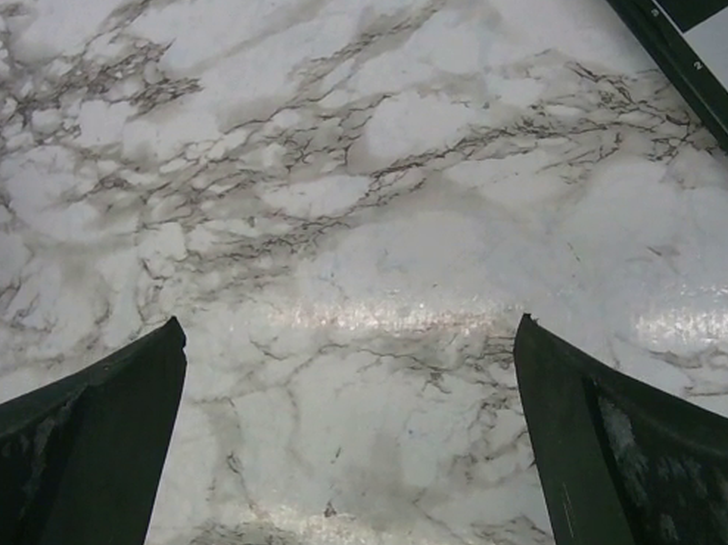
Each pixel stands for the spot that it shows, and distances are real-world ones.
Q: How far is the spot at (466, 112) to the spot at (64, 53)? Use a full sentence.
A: The Euclidean distance from the spot at (466, 112) to the spot at (64, 53) measures 37.2 cm.
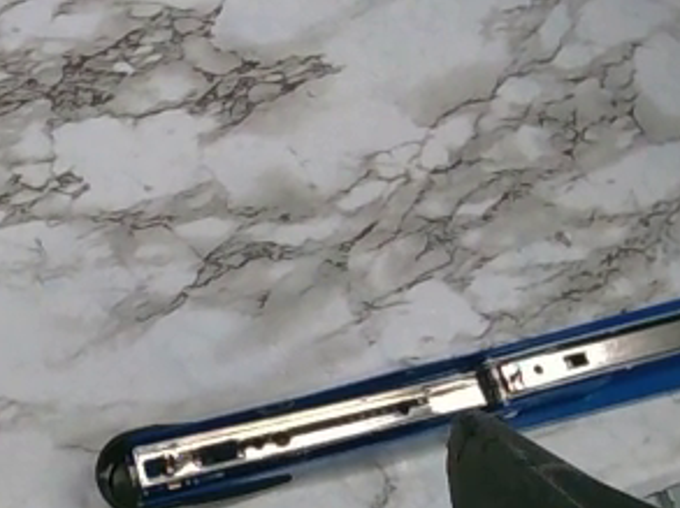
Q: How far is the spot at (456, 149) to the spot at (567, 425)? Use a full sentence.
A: The Euclidean distance from the spot at (456, 149) to the spot at (567, 425) measures 12.3 cm.
